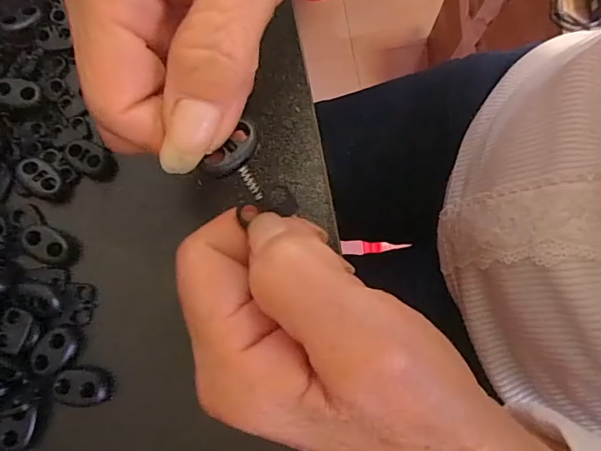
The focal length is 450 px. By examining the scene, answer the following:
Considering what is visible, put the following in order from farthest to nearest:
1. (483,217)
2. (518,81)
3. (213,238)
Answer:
(518,81) > (483,217) > (213,238)

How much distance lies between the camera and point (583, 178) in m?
0.245

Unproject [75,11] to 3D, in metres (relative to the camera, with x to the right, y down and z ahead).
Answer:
(-0.058, -0.055, 0.116)

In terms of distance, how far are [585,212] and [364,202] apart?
234 millimetres

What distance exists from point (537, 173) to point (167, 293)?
219 mm

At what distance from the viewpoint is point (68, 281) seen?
19.3cm

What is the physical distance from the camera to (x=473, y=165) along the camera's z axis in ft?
1.070

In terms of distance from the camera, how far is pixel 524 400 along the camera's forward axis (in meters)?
0.294

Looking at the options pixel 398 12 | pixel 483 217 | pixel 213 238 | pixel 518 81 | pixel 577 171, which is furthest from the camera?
pixel 398 12

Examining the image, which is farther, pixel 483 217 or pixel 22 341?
pixel 483 217

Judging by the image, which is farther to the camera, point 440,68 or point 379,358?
point 440,68

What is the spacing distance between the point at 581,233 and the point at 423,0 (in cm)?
97.4

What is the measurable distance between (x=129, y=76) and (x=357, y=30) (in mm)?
1040

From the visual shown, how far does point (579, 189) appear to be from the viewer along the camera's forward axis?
0.245 m

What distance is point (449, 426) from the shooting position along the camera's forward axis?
0.377 ft

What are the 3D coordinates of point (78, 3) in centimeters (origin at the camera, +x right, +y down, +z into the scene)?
(-5.7, -5.7, 11.4)

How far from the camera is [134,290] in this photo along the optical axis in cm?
19.9

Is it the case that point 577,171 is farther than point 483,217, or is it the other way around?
point 483,217

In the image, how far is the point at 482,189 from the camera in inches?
11.88

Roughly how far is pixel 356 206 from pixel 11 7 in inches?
12.87

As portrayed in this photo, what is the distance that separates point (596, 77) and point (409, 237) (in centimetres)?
23.4

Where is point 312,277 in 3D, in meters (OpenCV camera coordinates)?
(0.003, 0.013, 0.109)

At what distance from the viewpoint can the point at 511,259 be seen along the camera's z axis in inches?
10.73
